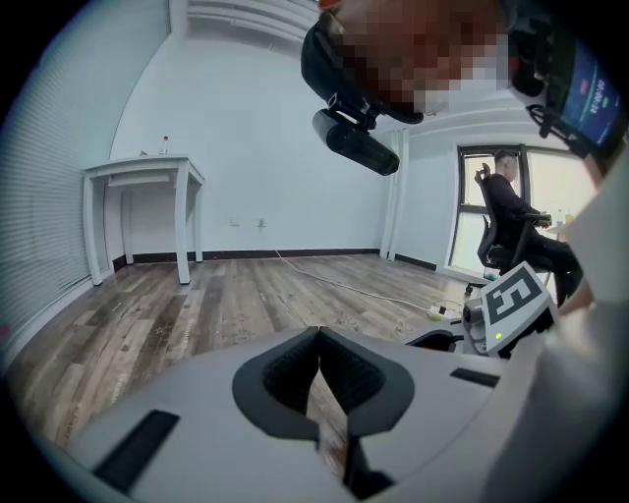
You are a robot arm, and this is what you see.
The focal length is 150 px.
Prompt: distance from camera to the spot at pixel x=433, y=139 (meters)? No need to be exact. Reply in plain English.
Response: 1.4 m.

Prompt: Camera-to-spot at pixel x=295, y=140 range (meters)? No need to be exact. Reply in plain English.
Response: Approximately 1.4 m.

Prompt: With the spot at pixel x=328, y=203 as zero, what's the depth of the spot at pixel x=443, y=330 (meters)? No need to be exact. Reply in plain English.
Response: Estimated -1.6 m.

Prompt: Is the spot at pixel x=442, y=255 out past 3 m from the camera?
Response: no

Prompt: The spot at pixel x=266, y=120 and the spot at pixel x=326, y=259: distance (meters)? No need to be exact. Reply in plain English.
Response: About 1.6 m, straight-line.

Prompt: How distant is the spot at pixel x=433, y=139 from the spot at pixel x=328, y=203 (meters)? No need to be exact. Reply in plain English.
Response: About 1.8 m, straight-line.

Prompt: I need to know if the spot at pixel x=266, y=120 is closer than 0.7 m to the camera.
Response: no

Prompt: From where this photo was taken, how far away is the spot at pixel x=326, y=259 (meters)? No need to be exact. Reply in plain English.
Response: That's 1.7 m.

